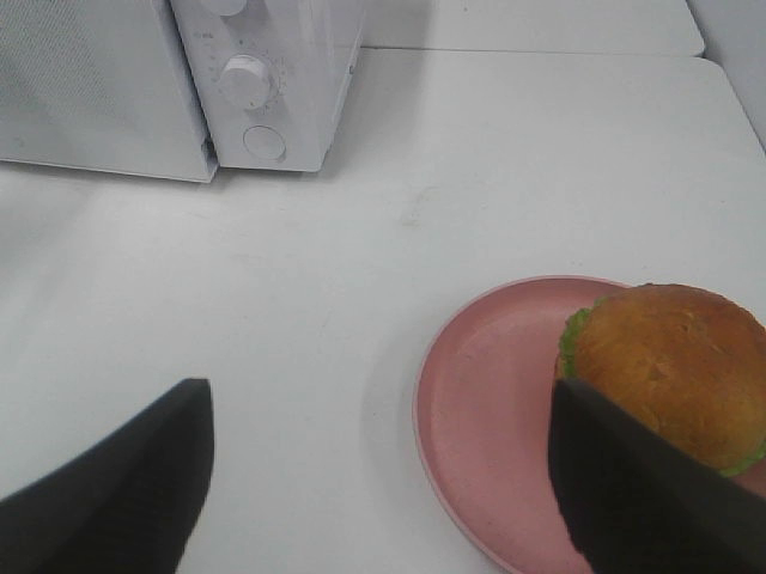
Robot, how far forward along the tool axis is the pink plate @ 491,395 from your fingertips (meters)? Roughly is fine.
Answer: 0.22 meters.
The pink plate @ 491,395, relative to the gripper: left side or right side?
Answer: Right.
